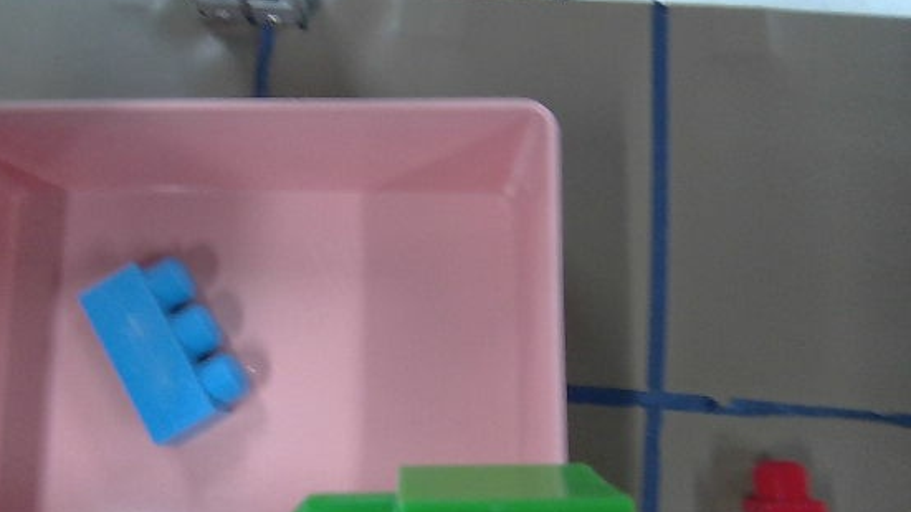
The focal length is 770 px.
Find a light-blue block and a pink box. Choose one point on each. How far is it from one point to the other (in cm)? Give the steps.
Light-blue block: pixel (159, 339), depth ≈ 42.0 cm
Pink box: pixel (369, 243), depth ≈ 45.3 cm
Gap across the image ≈ 12.7 cm
Depth gap = 45.3 - 42.0 = 3.3 cm
Distance = sqrt(gap across the image^2 + depth gap^2) = sqrt(12.7^2 + 3.3^2) = 13.1 cm
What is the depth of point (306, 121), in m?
0.375
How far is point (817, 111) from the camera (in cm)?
44.8
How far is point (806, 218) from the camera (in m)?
0.440
